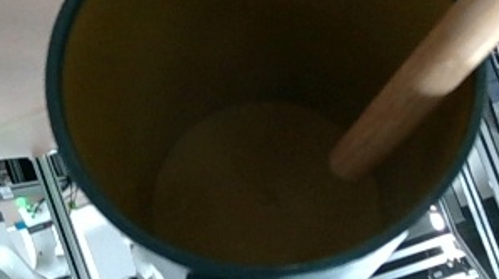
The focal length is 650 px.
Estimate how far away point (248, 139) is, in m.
0.20
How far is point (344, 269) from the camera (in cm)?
11.9
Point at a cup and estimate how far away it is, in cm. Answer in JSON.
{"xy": [230, 32], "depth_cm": 17.3}
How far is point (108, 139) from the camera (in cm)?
15.3
